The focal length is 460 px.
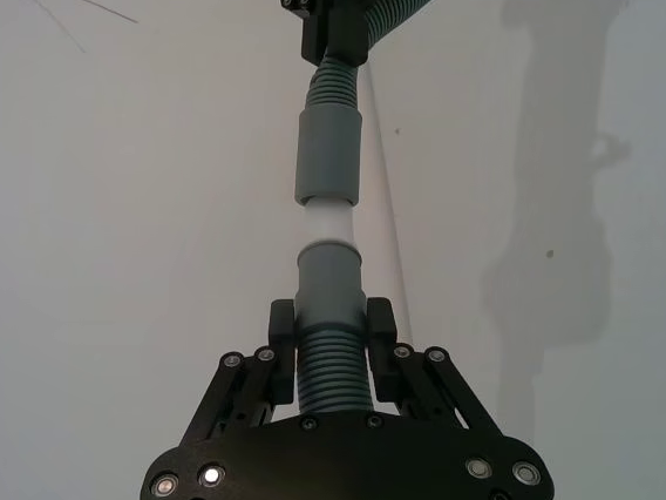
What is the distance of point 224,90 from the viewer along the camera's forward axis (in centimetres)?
47.8

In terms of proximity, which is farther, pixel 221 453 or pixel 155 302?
pixel 155 302

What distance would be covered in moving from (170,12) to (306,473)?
0.524 meters

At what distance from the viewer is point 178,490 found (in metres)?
0.100

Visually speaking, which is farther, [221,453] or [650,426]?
[650,426]

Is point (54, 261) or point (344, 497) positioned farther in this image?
point (54, 261)

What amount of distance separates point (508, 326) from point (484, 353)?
0.085 feet

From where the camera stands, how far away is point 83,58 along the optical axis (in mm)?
452

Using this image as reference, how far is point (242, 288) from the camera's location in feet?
1.354

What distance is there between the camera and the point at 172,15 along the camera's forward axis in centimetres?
49.2

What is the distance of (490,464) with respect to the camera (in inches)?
4.11

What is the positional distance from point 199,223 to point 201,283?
2.29 inches

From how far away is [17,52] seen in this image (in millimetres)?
436

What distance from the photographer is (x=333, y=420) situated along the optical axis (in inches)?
4.67

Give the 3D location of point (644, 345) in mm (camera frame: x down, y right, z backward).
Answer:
(49, 161, -240)

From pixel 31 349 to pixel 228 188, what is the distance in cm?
21.5

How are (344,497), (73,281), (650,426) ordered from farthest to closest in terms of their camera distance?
(73,281), (650,426), (344,497)

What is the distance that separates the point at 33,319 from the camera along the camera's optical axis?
1.195 ft

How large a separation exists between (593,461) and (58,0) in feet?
1.960

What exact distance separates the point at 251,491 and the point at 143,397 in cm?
30.1

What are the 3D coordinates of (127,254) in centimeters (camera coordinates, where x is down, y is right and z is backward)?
(0.4, -17.9, -39.5)

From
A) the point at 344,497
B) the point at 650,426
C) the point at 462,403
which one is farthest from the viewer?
the point at 650,426

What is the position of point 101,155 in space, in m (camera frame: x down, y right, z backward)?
(-0.088, -0.217, -0.425)
